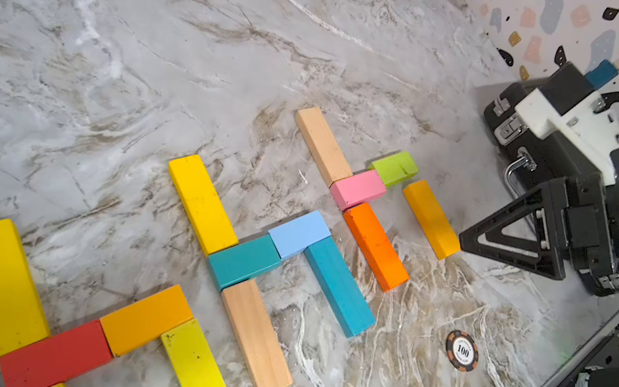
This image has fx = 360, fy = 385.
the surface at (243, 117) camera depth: 40.3 cm
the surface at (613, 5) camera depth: 58.5 cm
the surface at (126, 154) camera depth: 33.4 cm
